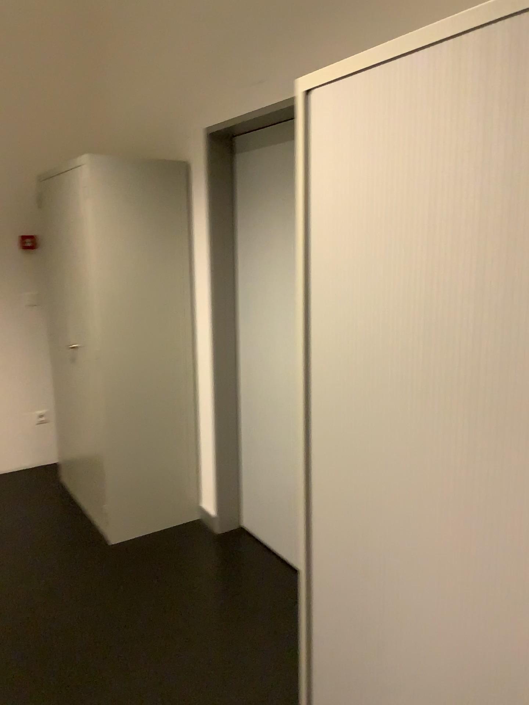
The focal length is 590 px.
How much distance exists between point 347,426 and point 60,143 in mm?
3213

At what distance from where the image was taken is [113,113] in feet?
12.3

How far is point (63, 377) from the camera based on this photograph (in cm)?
357

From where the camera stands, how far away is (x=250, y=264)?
9.07 ft

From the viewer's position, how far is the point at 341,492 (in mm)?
1486

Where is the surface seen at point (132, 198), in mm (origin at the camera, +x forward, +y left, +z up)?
(2793, 624, 697)

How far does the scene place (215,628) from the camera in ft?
7.54

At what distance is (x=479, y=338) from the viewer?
1081mm

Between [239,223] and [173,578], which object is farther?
[239,223]

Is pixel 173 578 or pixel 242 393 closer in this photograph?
pixel 173 578

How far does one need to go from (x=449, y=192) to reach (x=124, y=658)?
1.95 metres

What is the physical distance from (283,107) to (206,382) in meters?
1.40

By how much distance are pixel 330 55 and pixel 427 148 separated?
1.02 m

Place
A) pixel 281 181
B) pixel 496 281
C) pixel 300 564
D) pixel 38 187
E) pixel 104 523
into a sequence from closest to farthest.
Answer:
pixel 496 281 < pixel 300 564 < pixel 281 181 < pixel 104 523 < pixel 38 187

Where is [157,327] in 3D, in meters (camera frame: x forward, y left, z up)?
(2.95, 0.53, 0.09)

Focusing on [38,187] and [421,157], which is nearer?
[421,157]

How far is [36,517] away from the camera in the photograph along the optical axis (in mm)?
3209

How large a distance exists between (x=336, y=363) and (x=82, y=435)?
2.13 metres

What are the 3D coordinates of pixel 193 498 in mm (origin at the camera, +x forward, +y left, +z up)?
(3199, 384, -838)

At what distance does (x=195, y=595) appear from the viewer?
8.25 ft

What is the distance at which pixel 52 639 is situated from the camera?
2.23 meters

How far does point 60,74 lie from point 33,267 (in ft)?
4.09

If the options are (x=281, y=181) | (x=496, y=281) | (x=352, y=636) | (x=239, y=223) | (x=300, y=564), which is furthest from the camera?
(x=239, y=223)
